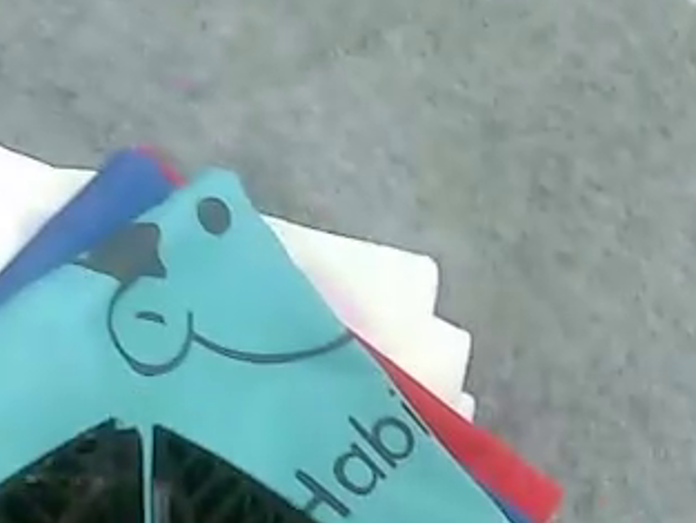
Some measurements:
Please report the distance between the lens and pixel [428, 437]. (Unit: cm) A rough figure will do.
That's 29 cm.
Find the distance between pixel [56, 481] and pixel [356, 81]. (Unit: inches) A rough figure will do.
About 11 in apart.
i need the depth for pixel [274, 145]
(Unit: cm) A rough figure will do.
Around 35 cm.
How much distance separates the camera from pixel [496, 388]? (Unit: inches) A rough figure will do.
I'd say 15 in.
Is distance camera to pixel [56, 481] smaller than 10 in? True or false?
true
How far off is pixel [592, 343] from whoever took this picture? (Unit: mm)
It's about 406 mm away.
